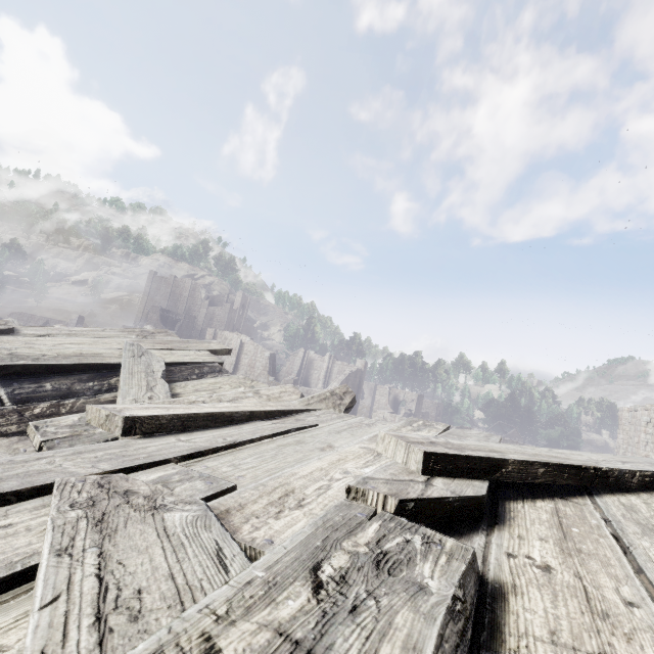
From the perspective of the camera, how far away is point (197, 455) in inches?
90.2

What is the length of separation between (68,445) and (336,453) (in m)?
2.36

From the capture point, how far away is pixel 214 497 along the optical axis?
166cm

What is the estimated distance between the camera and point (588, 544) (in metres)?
1.62

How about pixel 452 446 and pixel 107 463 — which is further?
pixel 452 446

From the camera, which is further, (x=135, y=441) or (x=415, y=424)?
(x=415, y=424)

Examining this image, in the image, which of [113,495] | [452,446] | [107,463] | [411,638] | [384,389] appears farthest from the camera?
[384,389]

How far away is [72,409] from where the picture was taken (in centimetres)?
360

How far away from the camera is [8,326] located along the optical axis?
478 centimetres

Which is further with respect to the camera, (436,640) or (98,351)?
(98,351)

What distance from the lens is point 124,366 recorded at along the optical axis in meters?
4.60

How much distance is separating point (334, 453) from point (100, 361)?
3.78 meters

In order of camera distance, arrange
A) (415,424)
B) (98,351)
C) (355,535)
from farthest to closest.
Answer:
(98,351) → (415,424) → (355,535)

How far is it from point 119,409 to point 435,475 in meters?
2.48

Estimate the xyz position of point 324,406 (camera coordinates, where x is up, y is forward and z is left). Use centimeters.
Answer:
(-122, 505, 4)

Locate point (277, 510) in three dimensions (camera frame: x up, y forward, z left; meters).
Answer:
(-0.88, 1.57, 0.24)

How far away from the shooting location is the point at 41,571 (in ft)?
3.07

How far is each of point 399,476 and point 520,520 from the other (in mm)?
729

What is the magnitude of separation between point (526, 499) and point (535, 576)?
96cm

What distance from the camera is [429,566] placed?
1060mm

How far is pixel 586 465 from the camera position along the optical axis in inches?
91.9

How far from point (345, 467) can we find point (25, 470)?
1819 millimetres

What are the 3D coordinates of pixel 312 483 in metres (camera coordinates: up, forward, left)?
(-0.93, 1.94, 0.09)
